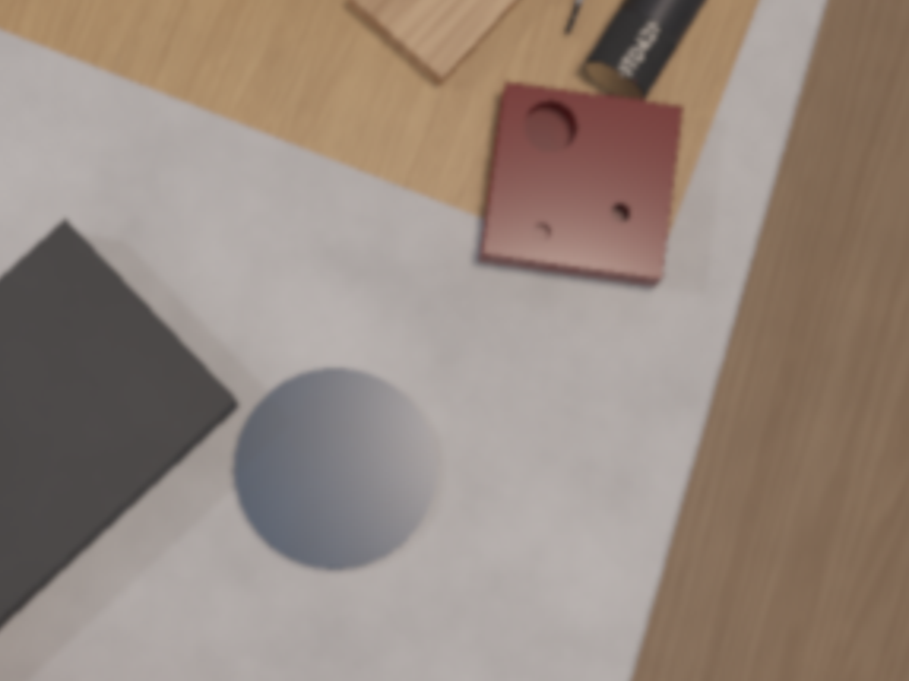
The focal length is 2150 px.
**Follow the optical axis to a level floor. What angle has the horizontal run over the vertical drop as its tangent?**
11 deg

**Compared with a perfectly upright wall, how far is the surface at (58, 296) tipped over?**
90 deg

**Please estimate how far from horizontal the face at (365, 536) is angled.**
0 deg

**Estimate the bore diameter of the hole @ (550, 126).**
1.0 inches

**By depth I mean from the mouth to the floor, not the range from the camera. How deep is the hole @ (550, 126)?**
0.6 inches

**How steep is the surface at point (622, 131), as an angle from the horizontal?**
0 deg

